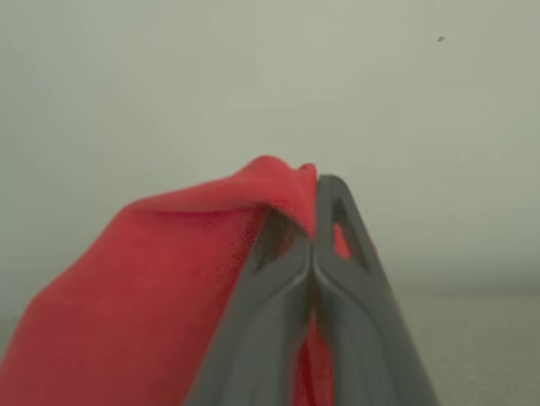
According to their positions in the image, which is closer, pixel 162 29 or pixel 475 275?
pixel 162 29

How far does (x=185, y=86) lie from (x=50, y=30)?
0.096 m

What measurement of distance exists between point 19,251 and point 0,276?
0.034m

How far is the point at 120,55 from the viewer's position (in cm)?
38.1

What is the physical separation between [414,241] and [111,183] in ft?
0.993

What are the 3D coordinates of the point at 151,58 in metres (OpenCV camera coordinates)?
(-0.086, -0.105, 0.385)

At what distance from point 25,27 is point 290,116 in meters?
0.197

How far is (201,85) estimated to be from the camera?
15.85 inches

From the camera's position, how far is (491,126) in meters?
0.465

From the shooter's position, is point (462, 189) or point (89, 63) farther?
point (462, 189)

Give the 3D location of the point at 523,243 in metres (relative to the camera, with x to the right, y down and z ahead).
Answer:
(0.287, 0.046, 0.570)

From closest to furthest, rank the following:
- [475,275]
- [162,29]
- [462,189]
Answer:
[162,29] < [462,189] < [475,275]

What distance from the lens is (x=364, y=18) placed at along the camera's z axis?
1.272ft

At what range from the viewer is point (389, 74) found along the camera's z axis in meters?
0.420

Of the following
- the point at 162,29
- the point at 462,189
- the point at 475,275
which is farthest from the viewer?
the point at 475,275

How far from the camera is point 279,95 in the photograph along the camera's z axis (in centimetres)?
41.7

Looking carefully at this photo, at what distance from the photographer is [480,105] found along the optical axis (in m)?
0.450

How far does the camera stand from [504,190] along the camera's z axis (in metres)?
0.517

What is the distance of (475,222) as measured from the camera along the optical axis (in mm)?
538

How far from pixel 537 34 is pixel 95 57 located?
0.351 m

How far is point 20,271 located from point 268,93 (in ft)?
0.877

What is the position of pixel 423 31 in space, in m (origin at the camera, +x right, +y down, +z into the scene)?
(0.121, -0.137, 0.399)
